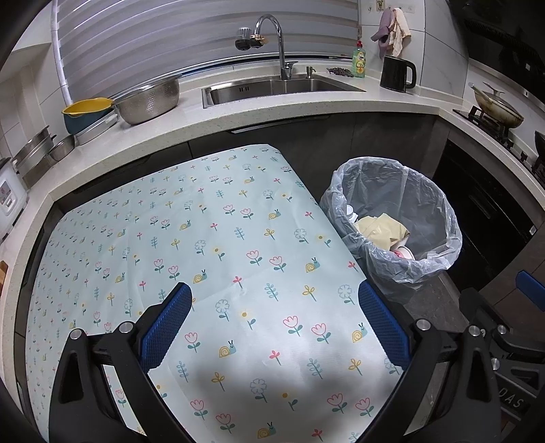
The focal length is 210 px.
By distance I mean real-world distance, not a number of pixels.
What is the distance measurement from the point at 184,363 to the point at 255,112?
0.517m

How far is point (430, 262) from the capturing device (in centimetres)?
21.9

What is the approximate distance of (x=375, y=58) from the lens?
805 millimetres

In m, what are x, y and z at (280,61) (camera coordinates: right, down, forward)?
(0.034, -0.714, 0.741)

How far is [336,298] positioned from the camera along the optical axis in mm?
211

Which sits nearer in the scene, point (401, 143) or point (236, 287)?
point (236, 287)

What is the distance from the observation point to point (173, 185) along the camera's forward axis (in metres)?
0.383

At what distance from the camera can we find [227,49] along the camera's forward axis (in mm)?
753

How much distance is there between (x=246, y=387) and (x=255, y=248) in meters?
0.167

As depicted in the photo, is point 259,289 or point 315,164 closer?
point 259,289

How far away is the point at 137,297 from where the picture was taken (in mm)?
222

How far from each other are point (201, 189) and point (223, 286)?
0.197 meters

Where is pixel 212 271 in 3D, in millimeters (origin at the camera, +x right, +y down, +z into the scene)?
(-75, 63, 246)

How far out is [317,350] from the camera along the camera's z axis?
6.87 inches

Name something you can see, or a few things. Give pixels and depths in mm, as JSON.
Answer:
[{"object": "flowered tablecloth", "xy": [204, 239], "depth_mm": 283}]

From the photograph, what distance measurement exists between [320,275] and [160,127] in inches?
20.67

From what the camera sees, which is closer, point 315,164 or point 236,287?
point 236,287

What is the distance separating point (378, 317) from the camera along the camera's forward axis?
0.081m
